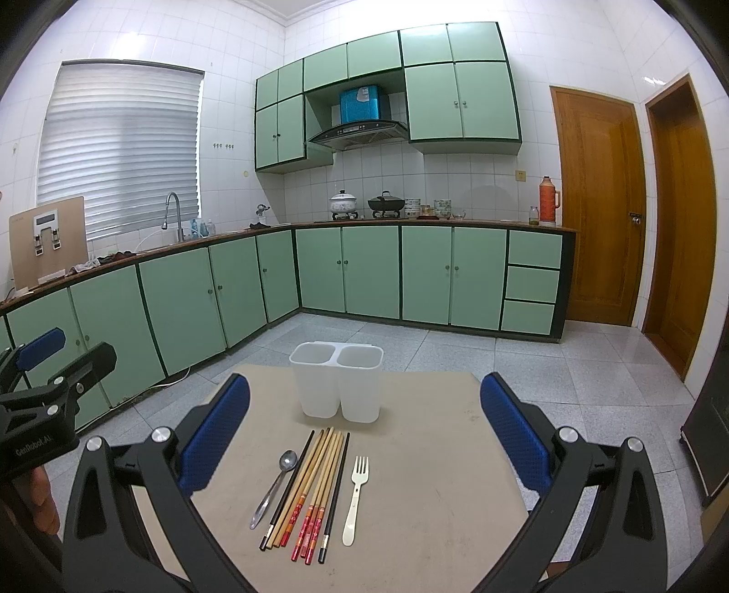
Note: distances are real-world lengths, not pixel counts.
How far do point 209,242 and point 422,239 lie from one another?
1.375m

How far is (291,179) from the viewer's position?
8.986 ft

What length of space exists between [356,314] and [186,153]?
1.962 m

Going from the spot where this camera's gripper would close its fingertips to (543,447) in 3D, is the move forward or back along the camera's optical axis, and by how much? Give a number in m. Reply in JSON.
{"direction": "back", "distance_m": 0.065}

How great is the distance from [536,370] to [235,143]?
2.961 m

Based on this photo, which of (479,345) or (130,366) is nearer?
(130,366)

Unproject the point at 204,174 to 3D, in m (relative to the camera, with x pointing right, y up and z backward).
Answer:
(-1.352, 1.040, -1.893)

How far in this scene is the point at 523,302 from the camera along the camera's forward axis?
163.6cm

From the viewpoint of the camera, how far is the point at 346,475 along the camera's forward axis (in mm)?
350

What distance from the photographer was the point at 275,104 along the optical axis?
2054 mm

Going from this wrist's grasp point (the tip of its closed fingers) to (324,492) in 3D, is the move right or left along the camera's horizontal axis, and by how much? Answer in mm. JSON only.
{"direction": "left", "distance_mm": 58}

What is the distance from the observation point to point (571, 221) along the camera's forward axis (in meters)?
1.749

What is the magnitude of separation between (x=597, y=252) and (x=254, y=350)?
9.115 feet

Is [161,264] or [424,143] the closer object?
[161,264]

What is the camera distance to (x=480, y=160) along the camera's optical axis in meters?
1.937

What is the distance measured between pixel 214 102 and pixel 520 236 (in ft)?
8.816

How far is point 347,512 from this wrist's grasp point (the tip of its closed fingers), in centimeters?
28.8

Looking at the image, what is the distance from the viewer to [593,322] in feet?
6.099

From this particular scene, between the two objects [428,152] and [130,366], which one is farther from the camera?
[428,152]

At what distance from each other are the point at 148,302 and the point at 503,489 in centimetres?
165.9

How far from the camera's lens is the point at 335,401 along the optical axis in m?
0.470

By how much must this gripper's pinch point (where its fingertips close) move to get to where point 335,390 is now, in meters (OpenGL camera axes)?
(-0.054, -0.119, -0.328)

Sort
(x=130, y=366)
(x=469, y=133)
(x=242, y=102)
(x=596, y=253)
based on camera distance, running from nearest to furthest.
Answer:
(x=130, y=366), (x=469, y=133), (x=596, y=253), (x=242, y=102)

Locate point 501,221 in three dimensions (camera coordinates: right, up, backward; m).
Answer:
(0.922, 0.526, -1.699)

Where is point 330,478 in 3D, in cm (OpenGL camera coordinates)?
(-5.2, -25.7, -33.9)

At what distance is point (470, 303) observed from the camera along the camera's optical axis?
70.99 inches

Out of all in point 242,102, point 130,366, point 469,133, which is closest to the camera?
point 130,366
